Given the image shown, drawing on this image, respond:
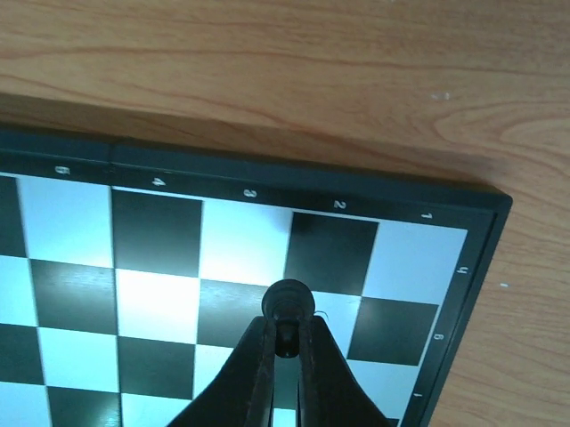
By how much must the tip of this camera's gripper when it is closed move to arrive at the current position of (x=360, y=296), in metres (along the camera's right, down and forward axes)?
(0.028, -0.001, 0.041)

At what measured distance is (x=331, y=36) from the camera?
0.12 meters

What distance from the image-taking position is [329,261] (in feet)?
0.43

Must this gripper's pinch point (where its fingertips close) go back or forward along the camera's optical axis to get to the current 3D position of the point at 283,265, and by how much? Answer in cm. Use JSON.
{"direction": "forward", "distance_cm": 3.6}

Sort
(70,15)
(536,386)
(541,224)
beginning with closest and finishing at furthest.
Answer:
1. (70,15)
2. (541,224)
3. (536,386)

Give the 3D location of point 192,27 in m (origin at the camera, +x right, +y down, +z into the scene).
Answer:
(-0.032, -0.063, 0.118)

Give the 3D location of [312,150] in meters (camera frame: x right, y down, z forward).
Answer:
(0.010, -0.024, 0.133)

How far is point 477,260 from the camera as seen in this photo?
0.430 feet

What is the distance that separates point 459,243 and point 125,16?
0.467 ft

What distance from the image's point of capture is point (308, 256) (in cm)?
13.0

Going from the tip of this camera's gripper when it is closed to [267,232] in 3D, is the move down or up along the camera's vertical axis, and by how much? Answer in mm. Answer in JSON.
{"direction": "up", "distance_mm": 27}

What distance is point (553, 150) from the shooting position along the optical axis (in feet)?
0.44

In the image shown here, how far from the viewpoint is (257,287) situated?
5.30 inches

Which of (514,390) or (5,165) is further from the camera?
(514,390)

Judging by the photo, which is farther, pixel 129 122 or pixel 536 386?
pixel 536 386

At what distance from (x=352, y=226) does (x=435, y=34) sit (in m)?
0.07

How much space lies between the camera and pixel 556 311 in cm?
16.0

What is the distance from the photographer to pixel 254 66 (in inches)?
4.82

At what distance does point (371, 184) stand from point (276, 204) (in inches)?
1.33

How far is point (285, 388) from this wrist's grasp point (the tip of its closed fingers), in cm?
7.2

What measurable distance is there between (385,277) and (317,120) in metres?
0.07

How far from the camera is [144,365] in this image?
0.15 m

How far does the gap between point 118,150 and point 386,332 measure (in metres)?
0.12

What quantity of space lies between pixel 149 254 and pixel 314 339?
0.08 meters

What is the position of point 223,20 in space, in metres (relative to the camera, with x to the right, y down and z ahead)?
(-0.021, -0.065, 0.117)

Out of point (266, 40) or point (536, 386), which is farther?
point (536, 386)

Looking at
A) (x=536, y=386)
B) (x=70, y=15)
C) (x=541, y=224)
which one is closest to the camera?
(x=70, y=15)
